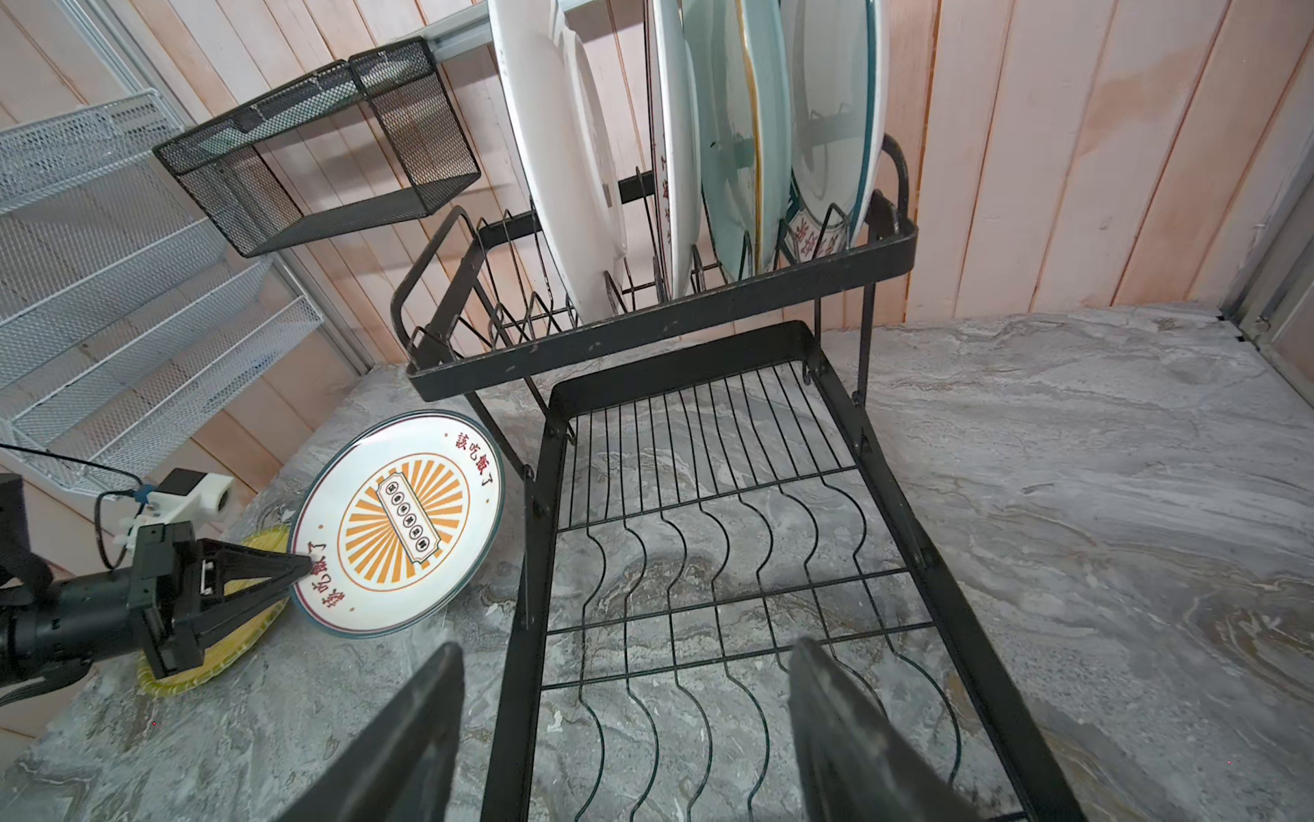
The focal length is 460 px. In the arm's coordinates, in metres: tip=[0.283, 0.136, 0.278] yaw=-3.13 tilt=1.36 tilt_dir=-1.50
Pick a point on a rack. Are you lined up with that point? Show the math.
Rack: at (662, 316)
Spot straight below the gripper: below the image
Error right in the image ≈ 0.016 m
Error up in the image ≈ 0.161 m
Image right, in the arm's axes = (cos(yaw), sin(yaw)) = (cos(-3.13), sin(-3.13)) = (-1.000, -0.012)
Image up, in the arm's axes = (-sin(yaw), cos(yaw)) = (0.012, -1.000)
Move = error right × image right + error up × image up = 0.016 × (-1.000, -0.012) + 0.161 × (0.012, -1.000) = (-0.014, -0.161) m
Target = tip + move = (0.283, 0.136) + (-0.014, -0.161) = (0.269, -0.025) m
Distance to move = √((-0.014)² + (-0.161)²) = 0.162 m
Lined up (within 0.02 m)? 0.162 ≥ 0.02, so no
